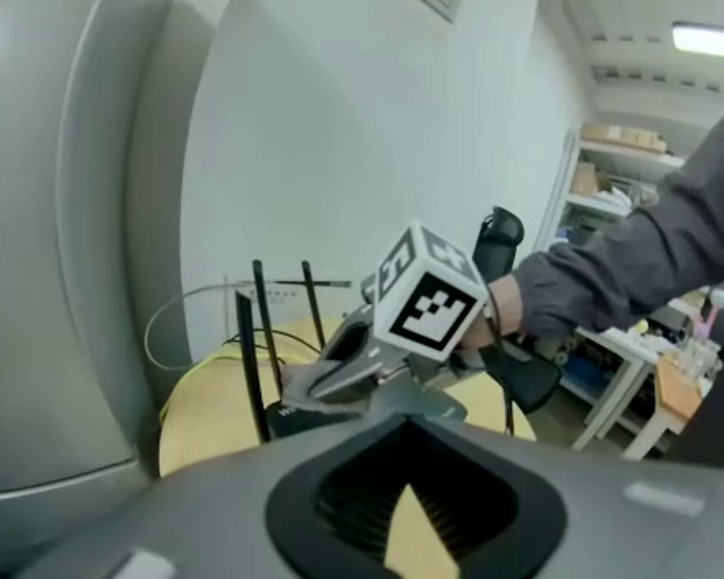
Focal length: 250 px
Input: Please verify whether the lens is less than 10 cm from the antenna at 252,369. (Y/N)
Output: N
